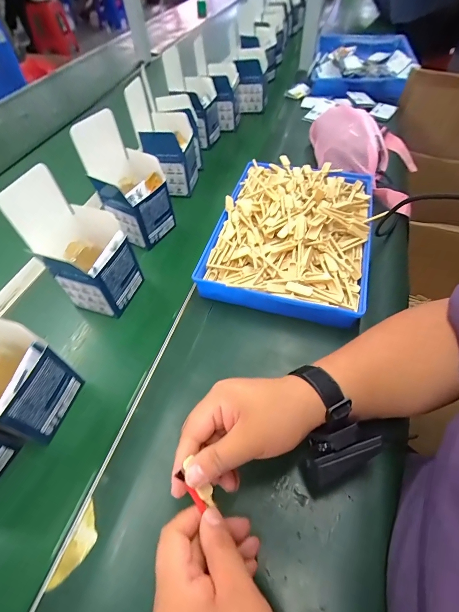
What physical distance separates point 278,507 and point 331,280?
273 millimetres

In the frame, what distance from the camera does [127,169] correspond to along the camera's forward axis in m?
0.515

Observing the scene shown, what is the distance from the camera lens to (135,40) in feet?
3.544

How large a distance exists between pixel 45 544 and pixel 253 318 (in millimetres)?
372

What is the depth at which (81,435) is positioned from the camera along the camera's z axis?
16.74 inches

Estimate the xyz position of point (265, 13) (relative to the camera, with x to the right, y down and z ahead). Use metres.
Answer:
(0.119, -0.972, 1.017)

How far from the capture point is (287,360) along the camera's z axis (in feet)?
1.297

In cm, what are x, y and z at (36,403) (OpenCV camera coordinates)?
(-20.1, 10.1, 31.7)

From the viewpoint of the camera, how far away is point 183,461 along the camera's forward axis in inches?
9.89

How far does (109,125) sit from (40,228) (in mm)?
203

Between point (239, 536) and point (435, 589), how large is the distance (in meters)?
0.142

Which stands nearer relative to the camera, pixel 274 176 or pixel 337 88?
pixel 274 176

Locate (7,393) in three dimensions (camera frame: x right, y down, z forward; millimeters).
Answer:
(-210, 82, 288)

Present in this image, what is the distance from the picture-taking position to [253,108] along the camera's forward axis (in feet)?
2.743

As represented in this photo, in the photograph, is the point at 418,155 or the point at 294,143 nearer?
the point at 294,143

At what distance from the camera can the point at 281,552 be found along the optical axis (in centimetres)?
27.9

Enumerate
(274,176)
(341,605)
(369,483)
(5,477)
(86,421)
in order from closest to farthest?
(341,605)
(369,483)
(5,477)
(86,421)
(274,176)

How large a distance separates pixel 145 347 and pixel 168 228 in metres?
0.217

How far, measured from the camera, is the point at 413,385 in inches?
12.21

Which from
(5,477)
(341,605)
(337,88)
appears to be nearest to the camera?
(341,605)

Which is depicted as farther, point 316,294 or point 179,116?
point 179,116

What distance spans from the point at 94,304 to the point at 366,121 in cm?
61.4

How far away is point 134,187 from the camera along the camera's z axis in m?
0.476
